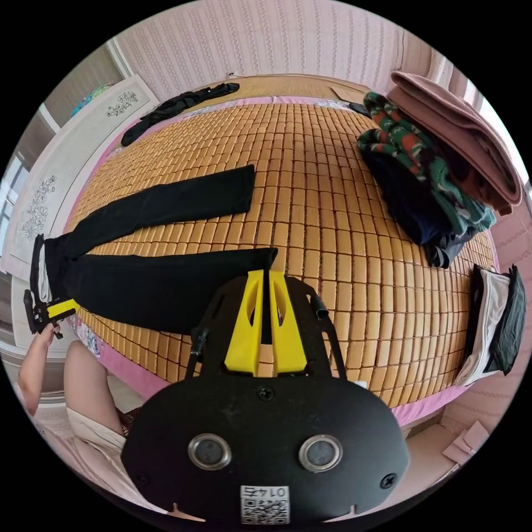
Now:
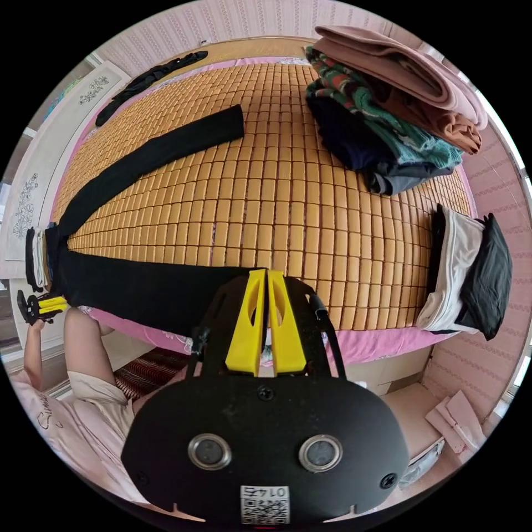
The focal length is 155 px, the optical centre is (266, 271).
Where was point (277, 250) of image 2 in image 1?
[354, 340]
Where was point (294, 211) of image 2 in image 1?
[371, 296]
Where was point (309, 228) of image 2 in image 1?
[385, 314]
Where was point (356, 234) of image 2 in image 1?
[421, 314]
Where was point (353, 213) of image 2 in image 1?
[419, 292]
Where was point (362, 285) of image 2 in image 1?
[420, 362]
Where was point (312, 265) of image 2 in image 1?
[385, 352]
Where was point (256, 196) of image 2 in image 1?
[332, 276]
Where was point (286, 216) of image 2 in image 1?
[364, 301]
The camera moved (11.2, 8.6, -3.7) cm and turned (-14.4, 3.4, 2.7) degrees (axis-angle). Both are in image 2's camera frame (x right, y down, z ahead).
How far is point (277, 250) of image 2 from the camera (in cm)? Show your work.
Same point in image 1: (354, 340)
Lens distortion: too large to triangulate
Depth by eye ≈ 27.9 cm
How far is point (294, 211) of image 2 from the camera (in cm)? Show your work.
Same point in image 1: (371, 296)
Lens distortion: too large to triangulate
Depth by eye ≈ 27.6 cm
